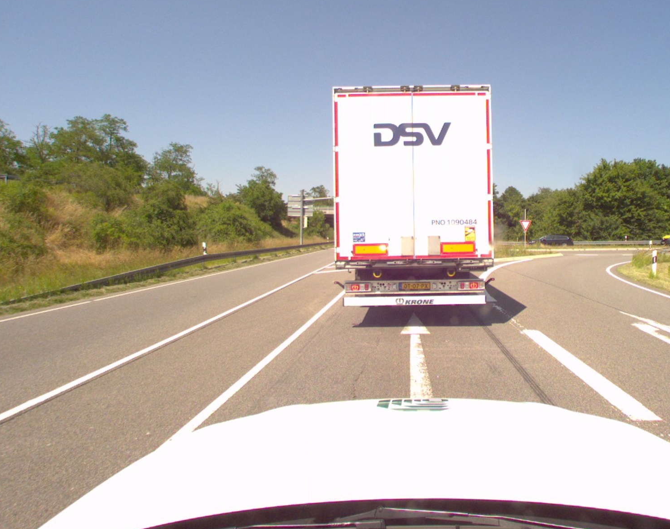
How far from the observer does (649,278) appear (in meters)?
13.3

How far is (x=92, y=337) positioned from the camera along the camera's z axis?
25.4 ft

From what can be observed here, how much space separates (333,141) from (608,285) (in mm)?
10277

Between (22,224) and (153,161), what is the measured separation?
66806 mm

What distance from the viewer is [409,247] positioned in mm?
7243

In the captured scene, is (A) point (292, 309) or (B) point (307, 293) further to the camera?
(B) point (307, 293)

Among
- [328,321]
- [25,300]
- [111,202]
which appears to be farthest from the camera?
[111,202]

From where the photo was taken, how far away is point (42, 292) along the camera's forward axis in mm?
12296

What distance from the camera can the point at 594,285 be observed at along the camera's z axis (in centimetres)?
1235

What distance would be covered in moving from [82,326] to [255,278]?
27.7ft

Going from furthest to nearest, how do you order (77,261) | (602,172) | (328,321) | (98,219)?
(602,172)
(98,219)
(77,261)
(328,321)

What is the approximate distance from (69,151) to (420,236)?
214ft

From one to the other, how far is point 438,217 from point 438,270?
77.5 inches

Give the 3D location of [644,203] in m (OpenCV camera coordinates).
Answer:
(35.11, -6.70, 44.15)

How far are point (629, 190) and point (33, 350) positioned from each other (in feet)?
179

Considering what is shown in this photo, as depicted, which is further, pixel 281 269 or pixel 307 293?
pixel 281 269

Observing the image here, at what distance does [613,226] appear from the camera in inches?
1779

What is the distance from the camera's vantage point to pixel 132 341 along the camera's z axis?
718cm

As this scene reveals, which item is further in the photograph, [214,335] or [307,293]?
[307,293]

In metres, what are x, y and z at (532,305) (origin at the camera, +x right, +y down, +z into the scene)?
(4.26, 0.87, 8.88)

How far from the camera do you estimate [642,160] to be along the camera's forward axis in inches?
1882

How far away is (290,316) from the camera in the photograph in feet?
28.6

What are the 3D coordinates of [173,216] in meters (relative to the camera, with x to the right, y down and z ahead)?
(-10.00, -3.16, 30.05)
